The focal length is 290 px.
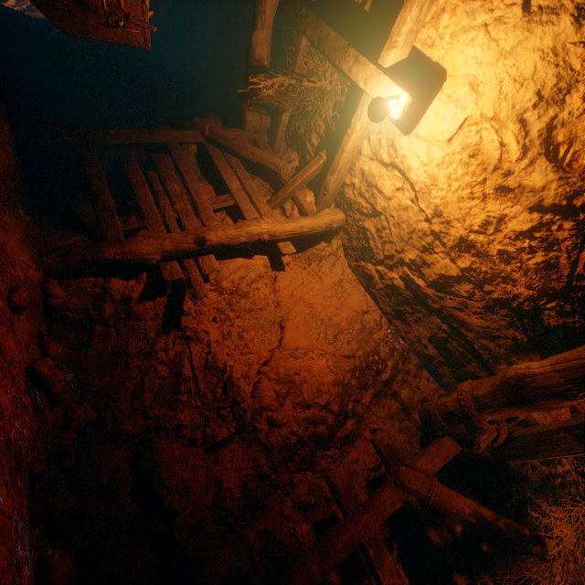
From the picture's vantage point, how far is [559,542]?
2.82 meters

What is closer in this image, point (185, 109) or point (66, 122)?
point (66, 122)

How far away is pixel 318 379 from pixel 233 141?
4.42 m

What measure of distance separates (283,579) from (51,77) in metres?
9.05

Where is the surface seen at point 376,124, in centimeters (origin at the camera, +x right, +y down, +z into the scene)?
(122, -244, 425)

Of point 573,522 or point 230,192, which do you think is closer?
point 573,522

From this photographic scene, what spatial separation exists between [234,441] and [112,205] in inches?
140

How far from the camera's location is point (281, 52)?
5.63 meters

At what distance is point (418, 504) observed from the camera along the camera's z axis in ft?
10.2

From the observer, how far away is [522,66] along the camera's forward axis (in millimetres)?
2770

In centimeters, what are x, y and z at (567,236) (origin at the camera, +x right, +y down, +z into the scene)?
(250, -51, 266)

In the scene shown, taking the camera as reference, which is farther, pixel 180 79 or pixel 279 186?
pixel 180 79

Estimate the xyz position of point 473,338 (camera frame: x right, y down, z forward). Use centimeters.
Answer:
(238, 61, 383)

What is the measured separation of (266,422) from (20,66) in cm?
809

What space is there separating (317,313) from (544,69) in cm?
372

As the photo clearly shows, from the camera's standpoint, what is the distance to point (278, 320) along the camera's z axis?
450cm

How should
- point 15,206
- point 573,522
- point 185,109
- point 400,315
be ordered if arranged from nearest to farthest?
point 573,522 → point 15,206 → point 400,315 → point 185,109

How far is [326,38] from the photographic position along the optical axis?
4031mm

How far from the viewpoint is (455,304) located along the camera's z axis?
3846mm

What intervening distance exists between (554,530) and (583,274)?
249cm

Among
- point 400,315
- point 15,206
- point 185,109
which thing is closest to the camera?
point 15,206

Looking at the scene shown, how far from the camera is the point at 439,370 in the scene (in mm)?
4398

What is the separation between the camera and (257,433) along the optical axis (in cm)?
338
